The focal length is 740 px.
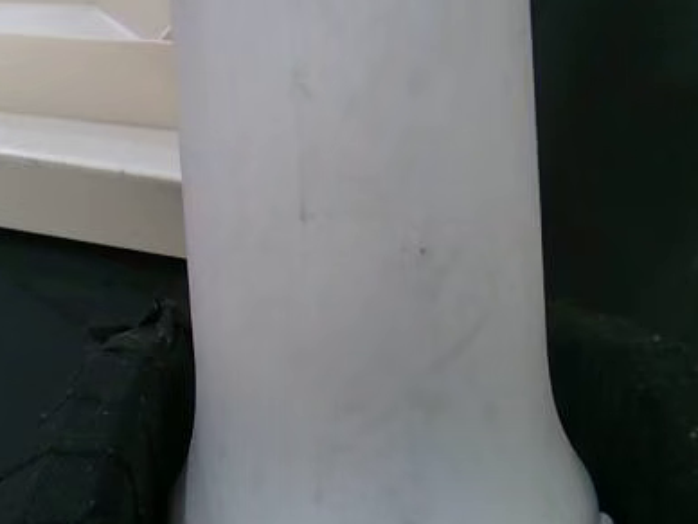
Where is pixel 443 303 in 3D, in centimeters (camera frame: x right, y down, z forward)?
(0.8, 0.4, 6.5)

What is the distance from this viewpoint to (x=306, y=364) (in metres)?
0.065

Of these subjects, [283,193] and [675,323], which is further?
[675,323]

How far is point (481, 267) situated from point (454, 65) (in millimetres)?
18

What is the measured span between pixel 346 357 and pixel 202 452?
1.9 cm

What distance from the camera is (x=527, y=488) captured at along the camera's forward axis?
67 millimetres

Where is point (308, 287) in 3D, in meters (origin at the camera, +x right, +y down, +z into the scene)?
(-0.004, 0.002, 0.065)

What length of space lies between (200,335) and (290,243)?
0.015 meters

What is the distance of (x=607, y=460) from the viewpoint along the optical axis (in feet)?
0.248

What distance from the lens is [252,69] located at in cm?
6.5

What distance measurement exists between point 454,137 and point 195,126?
0.024m

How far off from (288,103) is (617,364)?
0.139 feet

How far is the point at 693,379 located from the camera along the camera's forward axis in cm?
7.2

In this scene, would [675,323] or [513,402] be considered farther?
[675,323]

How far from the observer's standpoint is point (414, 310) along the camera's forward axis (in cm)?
6.4

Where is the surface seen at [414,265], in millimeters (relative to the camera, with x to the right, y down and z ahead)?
(6, 0, 64)

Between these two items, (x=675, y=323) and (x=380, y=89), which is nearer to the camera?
(x=380, y=89)

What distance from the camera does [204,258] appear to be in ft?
0.230

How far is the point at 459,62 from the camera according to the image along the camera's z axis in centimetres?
6.5

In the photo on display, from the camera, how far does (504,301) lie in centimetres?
6.7
